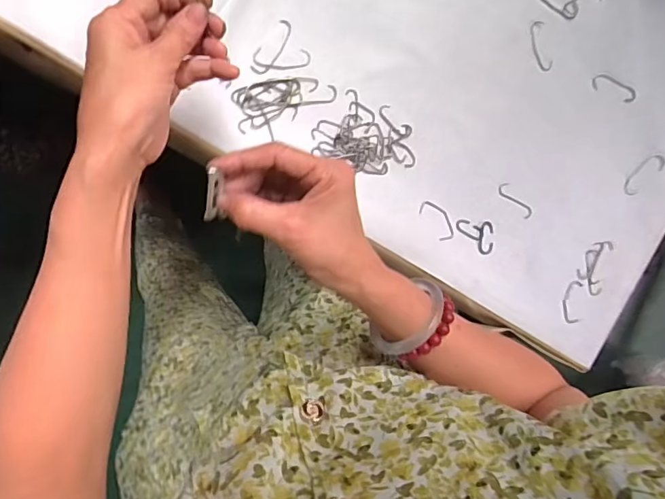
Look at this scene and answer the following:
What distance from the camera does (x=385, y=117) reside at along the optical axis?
465mm

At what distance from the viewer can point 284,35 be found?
456 mm

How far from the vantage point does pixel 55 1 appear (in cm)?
43.2

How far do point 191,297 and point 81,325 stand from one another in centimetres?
41.8

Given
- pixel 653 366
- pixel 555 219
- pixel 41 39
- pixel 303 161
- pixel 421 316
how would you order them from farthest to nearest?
1. pixel 653 366
2. pixel 555 219
3. pixel 41 39
4. pixel 421 316
5. pixel 303 161

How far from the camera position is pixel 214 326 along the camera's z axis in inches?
25.82

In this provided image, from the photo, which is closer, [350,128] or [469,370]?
[469,370]

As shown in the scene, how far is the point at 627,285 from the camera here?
19.65 inches

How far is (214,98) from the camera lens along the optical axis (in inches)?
17.65

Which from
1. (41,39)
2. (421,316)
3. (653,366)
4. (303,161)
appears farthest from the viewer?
(653,366)

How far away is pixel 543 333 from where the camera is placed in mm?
500

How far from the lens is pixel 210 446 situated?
0.403 metres

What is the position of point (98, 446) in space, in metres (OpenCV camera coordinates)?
(-0.154, 0.129, 0.337)

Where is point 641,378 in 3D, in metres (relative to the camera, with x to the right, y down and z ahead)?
(0.818, 0.341, 1.317)

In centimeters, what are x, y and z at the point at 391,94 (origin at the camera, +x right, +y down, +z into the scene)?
(5.5, -14.4, 46.7)

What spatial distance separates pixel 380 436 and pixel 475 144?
28.6 centimetres

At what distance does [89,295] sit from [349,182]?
0.178 metres

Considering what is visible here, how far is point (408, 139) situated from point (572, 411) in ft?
0.881

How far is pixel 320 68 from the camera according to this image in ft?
1.504

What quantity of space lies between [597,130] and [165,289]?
59.7 cm

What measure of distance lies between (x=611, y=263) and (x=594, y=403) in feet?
0.800

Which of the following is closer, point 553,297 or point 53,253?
point 53,253
